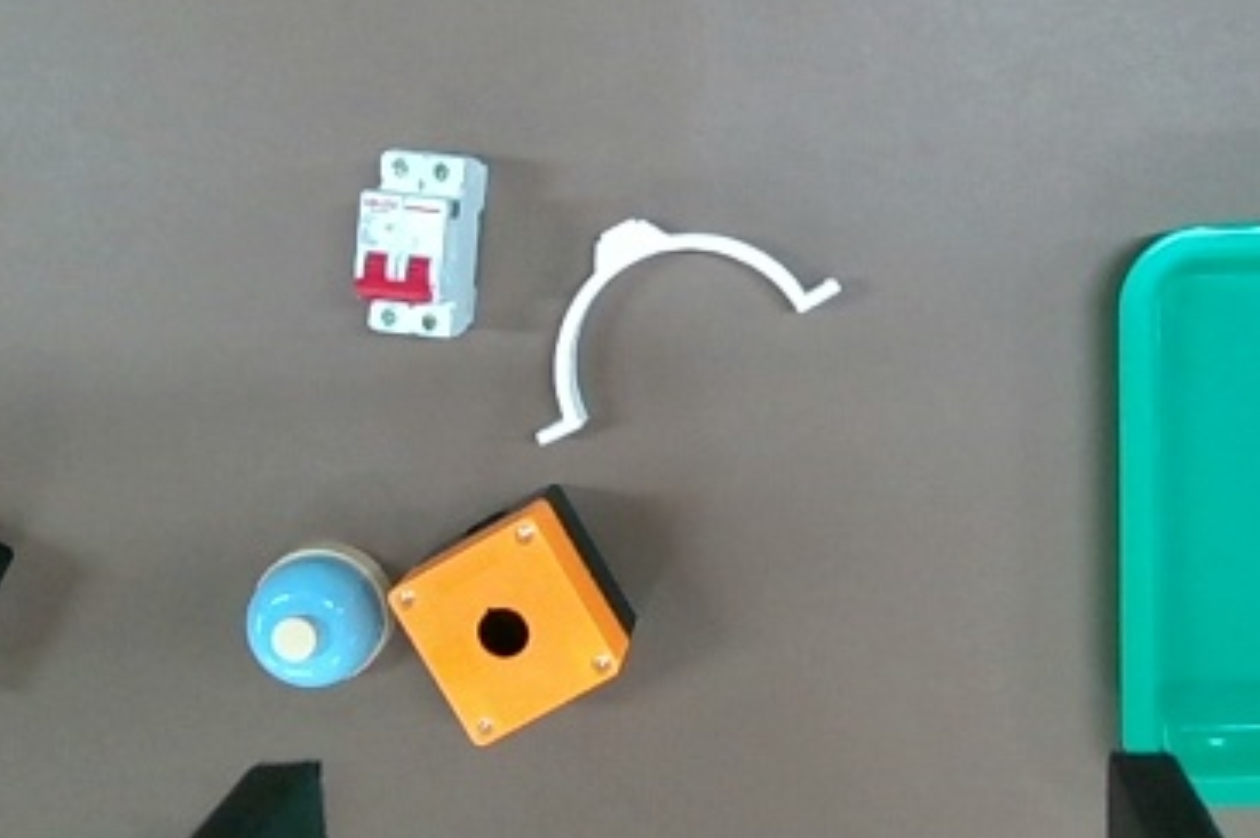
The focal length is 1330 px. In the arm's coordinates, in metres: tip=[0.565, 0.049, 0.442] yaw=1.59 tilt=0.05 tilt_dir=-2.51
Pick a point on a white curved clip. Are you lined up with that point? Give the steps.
White curved clip: at (633, 242)
Spot straight below the gripper: (798, 351)
Gap right in the picture ≈ -0.072 m
Gap up in the picture ≈ 0.051 m
Picture right, in the arm's axes = (cos(yaw), sin(yaw)) = (cos(1.59), sin(1.59)) = (-0.019, 1.000)
Picture up, in the arm's axes = (-sin(yaw), cos(yaw)) = (-1.000, -0.019)
Move = gap right · picture right + gap up · picture up = -0.072 · (-0.019, 1.000) + 0.051 · (-1.000, -0.019) = (-0.050, -0.073) m
New position = tip + move = (0.565, 0.049) + (-0.050, -0.073) = (0.515, -0.024) m
Distance to move = √((-0.050)² + (-0.073)²) = 0.088 m
Lined up (within 0.02 m)? 0.088 ≥ 0.02, so no
